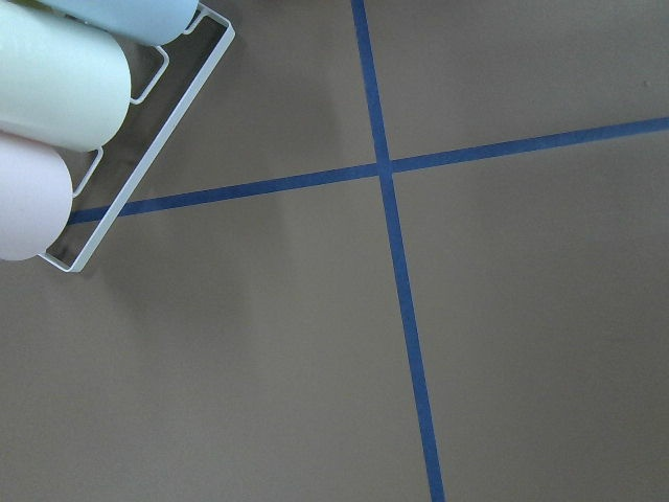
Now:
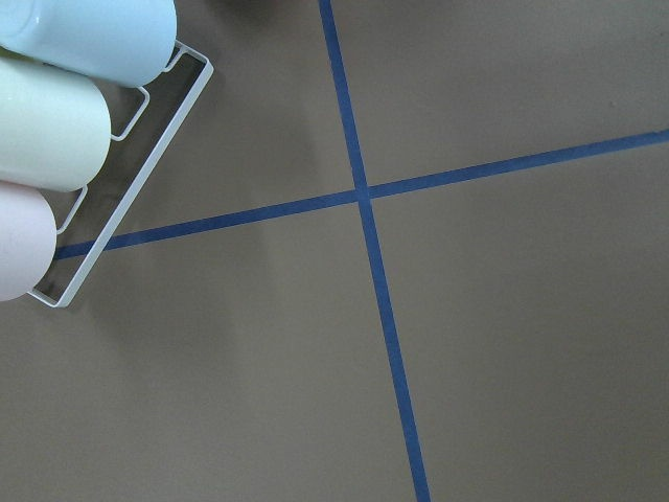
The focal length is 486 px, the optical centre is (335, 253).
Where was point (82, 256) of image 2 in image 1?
[96, 221]
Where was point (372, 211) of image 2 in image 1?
[393, 186]
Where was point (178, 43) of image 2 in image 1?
[200, 5]
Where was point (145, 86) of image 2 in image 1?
[165, 46]
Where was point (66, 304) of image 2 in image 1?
[79, 269]
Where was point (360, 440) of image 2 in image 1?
[372, 418]
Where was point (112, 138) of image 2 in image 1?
[130, 101]
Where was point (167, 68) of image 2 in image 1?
[188, 30]
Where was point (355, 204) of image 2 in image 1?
[376, 178]
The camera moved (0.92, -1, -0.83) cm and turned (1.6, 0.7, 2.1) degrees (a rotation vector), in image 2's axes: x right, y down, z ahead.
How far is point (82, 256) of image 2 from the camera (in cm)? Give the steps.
Same point in image 1: (96, 221)
Lens distortion: small
With the camera's turn undone = (96, 221) rotated by (-1.6, -0.7, -2.1) degrees = (88, 243)
Shift in y = 243 - 256 = -13 px
Pixels from centre = 243 - 253 = -10 px
Depth = (focal length × move down - pixels from centre × move ahead) / shift = (486 × (-1) - (-10) × (-0.83)) / (-13) = (-486 - 8.3) / (-13) = -494.3 / (-13) = 38.0 cm
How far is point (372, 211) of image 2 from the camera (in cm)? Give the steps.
Same point in image 1: (393, 186)
Lens distortion: small
With the camera's turn undone = (393, 186) rotated by (-1.6, -0.7, -2.1) degrees = (385, 198)
Shift in x = 385 - 372 = 13 px
Pixels from centre = 385 - 335 = 50 px
Depth = (focal length × move right - pixels from centre × move ahead) / shift = (486 × 0.92 - 50 × (-0.83)) / 13 = (447.12 - (-41.5)) / 13 = 488.62 / 13 = 37.6 cm
